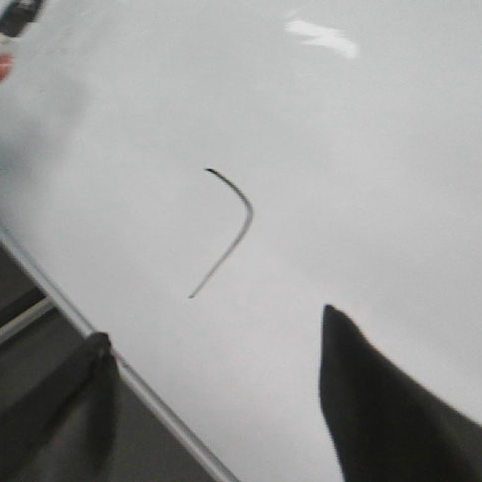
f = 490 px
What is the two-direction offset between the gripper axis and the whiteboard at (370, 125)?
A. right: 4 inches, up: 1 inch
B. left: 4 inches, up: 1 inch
A. right: 4 inches, up: 1 inch
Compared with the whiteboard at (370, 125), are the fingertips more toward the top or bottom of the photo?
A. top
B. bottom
B. bottom
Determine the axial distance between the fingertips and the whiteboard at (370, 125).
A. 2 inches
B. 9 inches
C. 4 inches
B. 9 inches
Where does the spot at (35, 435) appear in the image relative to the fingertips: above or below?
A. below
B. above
A. below
